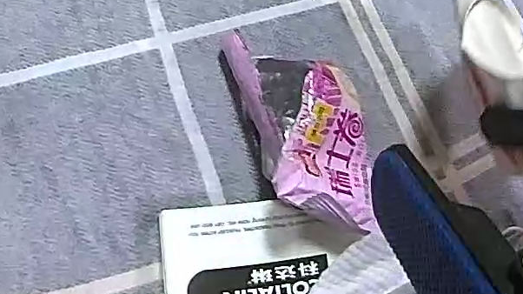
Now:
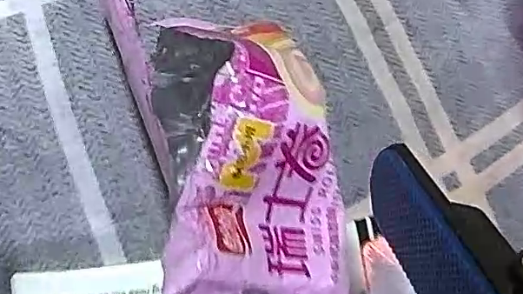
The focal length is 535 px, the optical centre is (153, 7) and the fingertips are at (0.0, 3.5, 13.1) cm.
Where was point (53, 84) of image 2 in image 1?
[180, 96]
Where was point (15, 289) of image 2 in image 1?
[162, 221]
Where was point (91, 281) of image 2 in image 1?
[214, 214]
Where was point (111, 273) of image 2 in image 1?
[228, 209]
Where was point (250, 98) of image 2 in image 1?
[322, 91]
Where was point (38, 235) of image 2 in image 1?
[171, 191]
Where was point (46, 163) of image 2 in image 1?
[176, 146]
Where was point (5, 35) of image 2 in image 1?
[146, 62]
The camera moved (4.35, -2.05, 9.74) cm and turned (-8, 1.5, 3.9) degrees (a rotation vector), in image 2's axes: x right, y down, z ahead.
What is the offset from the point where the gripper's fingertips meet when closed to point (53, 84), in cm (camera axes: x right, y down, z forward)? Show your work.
Match in image 1: (180, 96)
Lens distortion: small
Corrected for the turn = (180, 96) rotated by (8, -1.5, -3.9) degrees = (169, 19)
Shift in x = 169 - 53 = 116 px
Pixels from centre = 169 - 153 = 16 px
Depth = (focal length * move right - pixels from centre * move ahead) / shift = (535 * 4.35 - 16 * 9.74) / 116 = (2327.25 - 155.84) / 116 = 2171.41 / 116 = 18.7 cm
Right of the camera = (x - centre x) * depth / focal length = (53 - 153) * 18.7 / 535 = -3.5 cm
Down from the camera = (y - centre y) * depth / focal length = (84 - 7) * 18.7 / 535 = 2.7 cm
From the fingertips = (right, down, depth) - fingertips = (-3.5, 2.7, 18.7) - (0.0, 3.5, 13.1) = (-3.5, -0.8, 5.6) cm
Between the fingers? no
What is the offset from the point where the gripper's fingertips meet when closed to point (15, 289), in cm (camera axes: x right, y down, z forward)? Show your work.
Match in image 1: (162, 221)
Lens distortion: too large to triangulate
Depth by eye ≈ 13.6 cm
Right of the camera ≈ -4.0 cm
Down from the camera ≈ 8.2 cm
From the fingertips = (right, down, depth) - fingertips = (-4.0, 8.2, 13.6) - (0.0, 3.5, 13.1) = (-4.0, 4.7, 0.5) cm
Between the fingers? no
